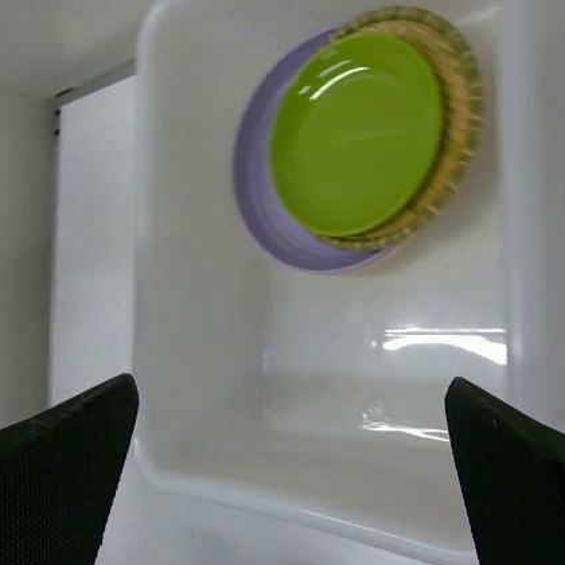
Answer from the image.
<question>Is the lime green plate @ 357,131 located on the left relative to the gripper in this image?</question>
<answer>Nope.</answer>
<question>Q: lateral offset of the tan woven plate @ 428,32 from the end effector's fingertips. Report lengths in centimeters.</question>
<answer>8.5 right</answer>
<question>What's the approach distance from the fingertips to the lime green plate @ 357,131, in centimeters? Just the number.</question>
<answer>28.4</answer>
